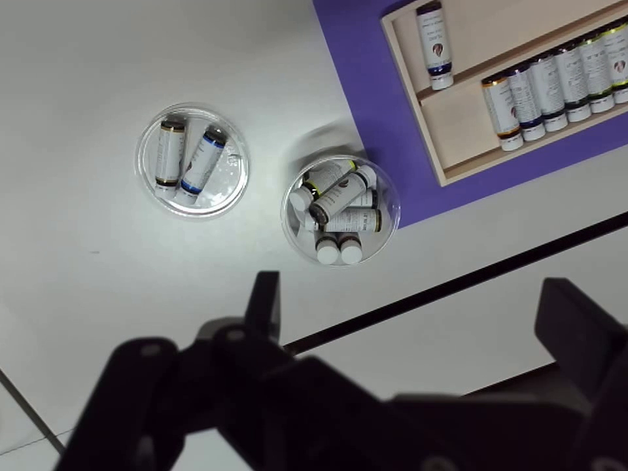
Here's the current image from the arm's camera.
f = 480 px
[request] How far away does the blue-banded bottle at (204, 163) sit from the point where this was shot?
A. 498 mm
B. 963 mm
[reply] A.
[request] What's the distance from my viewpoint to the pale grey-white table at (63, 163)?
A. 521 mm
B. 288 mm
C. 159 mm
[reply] A.
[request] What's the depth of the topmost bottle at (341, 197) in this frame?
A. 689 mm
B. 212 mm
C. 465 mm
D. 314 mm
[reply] C.
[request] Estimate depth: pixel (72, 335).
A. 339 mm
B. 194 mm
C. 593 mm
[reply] C.
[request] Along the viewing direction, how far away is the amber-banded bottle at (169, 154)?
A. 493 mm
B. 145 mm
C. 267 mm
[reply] A.
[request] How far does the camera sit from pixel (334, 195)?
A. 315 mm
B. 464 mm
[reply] B.
